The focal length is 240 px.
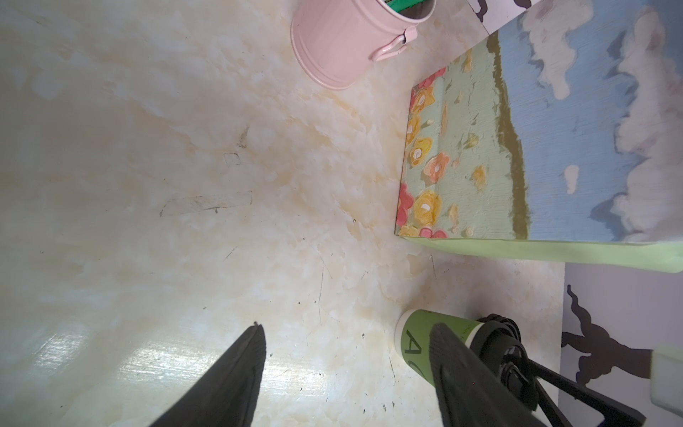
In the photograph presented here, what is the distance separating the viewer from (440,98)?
30.4 centimetres

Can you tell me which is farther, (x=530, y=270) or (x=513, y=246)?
(x=530, y=270)

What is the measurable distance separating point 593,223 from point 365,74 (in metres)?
0.267

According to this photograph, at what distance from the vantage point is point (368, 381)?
0.913 feet

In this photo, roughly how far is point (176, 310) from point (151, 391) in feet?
0.177

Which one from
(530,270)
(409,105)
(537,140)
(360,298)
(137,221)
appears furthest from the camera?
(530,270)

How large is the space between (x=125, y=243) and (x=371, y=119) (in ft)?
0.893

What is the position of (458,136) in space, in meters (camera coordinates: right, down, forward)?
(0.125, -0.070, 0.266)

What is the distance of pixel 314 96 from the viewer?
268 mm

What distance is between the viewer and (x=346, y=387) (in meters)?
0.263

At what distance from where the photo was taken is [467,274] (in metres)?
0.398

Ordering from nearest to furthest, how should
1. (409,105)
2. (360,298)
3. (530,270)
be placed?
(360,298), (409,105), (530,270)

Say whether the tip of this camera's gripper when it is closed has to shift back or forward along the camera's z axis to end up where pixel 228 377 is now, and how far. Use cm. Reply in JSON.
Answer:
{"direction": "back", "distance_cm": 2.6}

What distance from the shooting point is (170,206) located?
0.626 ft

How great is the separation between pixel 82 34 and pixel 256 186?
154 millimetres

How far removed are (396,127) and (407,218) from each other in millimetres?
122

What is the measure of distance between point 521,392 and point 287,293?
237 mm

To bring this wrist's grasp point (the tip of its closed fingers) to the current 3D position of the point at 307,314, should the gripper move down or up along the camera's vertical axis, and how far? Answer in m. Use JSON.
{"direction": "down", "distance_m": 0.055}

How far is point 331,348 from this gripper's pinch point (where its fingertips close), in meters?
0.188

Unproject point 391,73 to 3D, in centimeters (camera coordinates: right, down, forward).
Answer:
(6.4, -17.0, 33.5)

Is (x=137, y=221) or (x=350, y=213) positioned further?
(x=350, y=213)

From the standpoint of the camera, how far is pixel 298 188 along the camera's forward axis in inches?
9.82

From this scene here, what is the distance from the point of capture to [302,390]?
237 millimetres

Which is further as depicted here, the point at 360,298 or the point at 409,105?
the point at 409,105

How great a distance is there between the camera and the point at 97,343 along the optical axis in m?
0.164

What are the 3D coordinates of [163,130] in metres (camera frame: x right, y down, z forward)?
(-0.147, -0.055, 0.192)

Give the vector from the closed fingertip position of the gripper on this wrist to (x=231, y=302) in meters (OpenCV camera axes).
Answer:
(-0.099, 0.030, 0.115)
